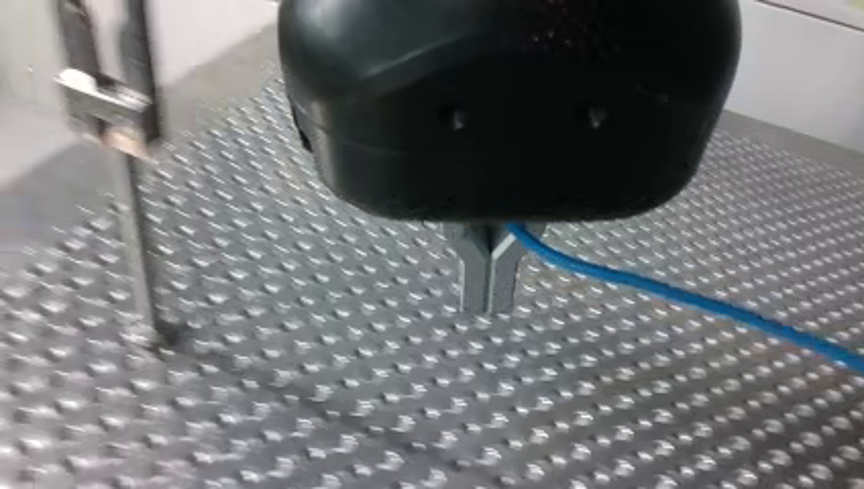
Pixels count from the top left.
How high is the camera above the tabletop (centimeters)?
23.6
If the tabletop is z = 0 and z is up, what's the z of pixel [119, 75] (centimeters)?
13.2
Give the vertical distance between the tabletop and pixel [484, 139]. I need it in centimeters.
19.4
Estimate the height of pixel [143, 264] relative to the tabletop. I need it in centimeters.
4.5
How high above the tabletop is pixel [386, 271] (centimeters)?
0.0
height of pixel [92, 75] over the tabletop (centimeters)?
13.0
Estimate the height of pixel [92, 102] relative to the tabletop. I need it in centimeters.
12.1
